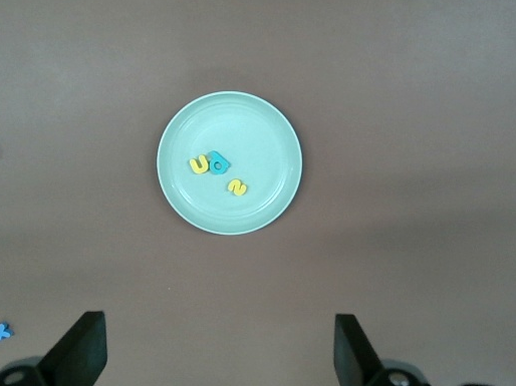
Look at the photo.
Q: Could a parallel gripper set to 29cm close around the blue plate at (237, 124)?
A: yes
